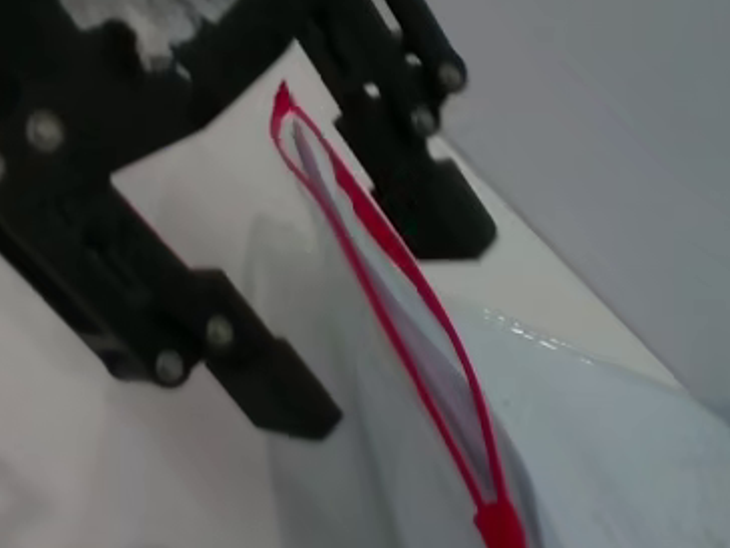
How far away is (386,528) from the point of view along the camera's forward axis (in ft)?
1.18

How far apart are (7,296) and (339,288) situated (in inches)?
4.53

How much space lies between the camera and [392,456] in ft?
1.23

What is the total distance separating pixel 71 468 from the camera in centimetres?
32.9

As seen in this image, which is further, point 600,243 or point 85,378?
point 600,243

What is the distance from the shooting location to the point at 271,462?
0.36 m

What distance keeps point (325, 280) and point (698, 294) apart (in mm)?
143

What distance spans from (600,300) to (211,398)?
0.19 metres

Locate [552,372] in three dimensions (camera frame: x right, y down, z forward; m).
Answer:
(0.068, 0.036, 0.445)

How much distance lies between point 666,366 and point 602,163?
0.271 ft

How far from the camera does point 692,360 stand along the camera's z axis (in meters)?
0.47

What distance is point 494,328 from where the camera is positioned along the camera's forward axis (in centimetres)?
45.0

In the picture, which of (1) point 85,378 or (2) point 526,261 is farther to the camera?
(2) point 526,261

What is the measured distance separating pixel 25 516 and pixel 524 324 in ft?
0.71

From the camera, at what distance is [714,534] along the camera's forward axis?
0.42 metres

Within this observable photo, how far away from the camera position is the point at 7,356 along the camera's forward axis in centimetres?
34.7

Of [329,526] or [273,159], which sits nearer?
[329,526]

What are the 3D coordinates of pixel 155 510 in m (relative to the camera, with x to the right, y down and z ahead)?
(-0.057, 0.065, 0.330)

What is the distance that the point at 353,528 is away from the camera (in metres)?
0.35

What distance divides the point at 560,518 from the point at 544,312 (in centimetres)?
10.6

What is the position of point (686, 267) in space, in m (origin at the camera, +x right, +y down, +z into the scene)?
(0.121, -0.002, 0.465)
